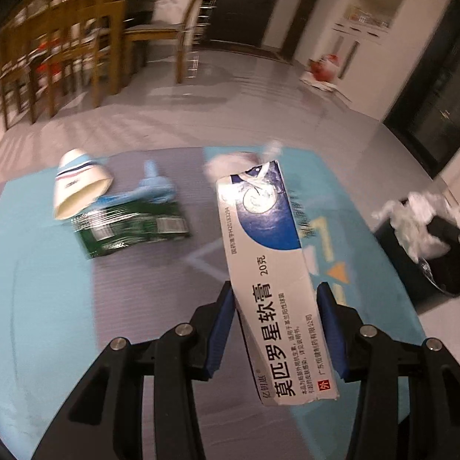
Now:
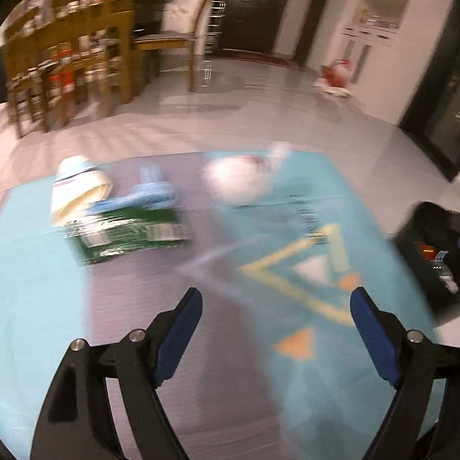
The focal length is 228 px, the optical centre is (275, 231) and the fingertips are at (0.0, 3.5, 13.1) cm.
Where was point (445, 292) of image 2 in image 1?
[421, 283]
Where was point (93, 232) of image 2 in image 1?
[101, 226]
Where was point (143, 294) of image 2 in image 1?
[148, 286]
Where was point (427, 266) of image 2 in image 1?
[405, 258]
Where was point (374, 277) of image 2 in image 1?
[358, 268]
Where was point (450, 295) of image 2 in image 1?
[428, 285]
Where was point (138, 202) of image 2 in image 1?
[142, 196]
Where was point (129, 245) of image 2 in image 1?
[133, 238]
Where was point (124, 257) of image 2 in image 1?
[128, 249]
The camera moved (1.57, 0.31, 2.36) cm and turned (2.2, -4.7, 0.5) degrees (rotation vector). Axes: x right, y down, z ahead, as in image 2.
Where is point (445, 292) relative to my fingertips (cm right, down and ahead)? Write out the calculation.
In image 1: (421, 283)
Lens distortion: too large to triangulate
Depth ≈ 23.4 cm
Right of the camera ≈ 22.7 cm
Down from the camera ≈ 8.3 cm
From the fingertips = (right, down, depth) − fingertips = (22.7, 8.3, 23.4) − (0.0, 3.5, 13.1) = (22.7, 4.8, 10.3) cm
Is that point where the fingertips would close? no
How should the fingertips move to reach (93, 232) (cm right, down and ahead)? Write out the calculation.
In image 1: (101, 226)
Lens distortion: too large to triangulate
Depth ≈ 18.4 cm
Right of the camera ≈ -19.3 cm
Down from the camera ≈ 0.1 cm
From the fingertips = (right, down, depth) − fingertips = (-19.3, 0.1, 18.4) − (0.0, 3.5, 13.1) = (-19.3, -3.4, 5.3) cm
Is that point where the fingertips would close? no
